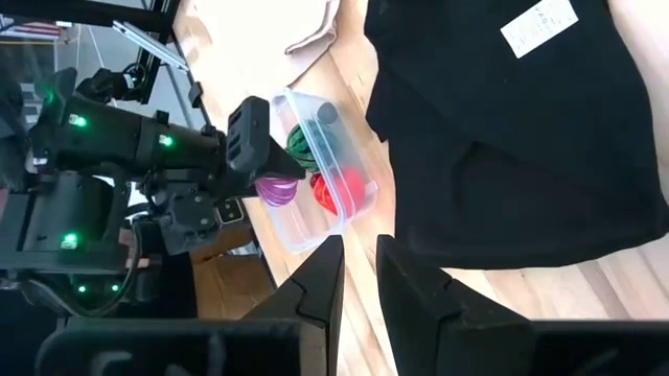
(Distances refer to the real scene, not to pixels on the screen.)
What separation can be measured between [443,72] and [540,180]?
120 millimetres

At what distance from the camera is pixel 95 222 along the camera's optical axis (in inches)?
9.03

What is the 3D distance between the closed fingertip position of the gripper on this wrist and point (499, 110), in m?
0.221

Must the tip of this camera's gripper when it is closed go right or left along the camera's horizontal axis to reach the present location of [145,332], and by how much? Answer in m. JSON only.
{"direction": "left", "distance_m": 0.030}

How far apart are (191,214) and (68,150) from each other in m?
0.092

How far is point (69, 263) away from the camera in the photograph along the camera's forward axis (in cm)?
21.5

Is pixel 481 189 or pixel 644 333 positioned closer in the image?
pixel 644 333

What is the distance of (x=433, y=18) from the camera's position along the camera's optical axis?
28.6 cm

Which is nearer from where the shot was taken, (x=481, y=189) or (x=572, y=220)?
(x=572, y=220)

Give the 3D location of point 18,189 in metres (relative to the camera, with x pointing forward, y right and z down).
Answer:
(0.216, -0.203, -0.001)

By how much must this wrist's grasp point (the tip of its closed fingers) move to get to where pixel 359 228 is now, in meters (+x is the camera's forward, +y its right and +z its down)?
(0.323, 0.022, 0.029)

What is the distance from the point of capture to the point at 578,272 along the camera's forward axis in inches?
10.75

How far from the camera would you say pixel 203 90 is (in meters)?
0.656

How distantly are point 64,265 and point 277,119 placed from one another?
0.266 meters

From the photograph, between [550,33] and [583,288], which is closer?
[550,33]

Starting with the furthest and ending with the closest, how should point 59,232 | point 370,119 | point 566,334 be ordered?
point 370,119, point 59,232, point 566,334

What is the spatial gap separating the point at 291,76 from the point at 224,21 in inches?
7.48

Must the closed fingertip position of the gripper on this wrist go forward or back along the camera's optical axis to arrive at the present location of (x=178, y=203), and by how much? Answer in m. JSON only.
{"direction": "forward", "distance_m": 0.153}

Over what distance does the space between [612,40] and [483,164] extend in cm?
12.2

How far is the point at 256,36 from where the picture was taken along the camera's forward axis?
19.55 inches

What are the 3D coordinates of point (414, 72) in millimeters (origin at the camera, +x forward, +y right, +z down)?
(312, 75, -109)

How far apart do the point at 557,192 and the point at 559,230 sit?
1.23 inches

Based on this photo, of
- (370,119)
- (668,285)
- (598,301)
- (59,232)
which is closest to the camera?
(59,232)

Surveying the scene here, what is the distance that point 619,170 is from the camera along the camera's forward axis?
0.779 ft

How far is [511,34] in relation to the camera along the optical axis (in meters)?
0.251

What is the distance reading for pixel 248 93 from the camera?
21.58 inches

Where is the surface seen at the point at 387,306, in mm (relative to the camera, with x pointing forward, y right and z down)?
(92, 15, 31)
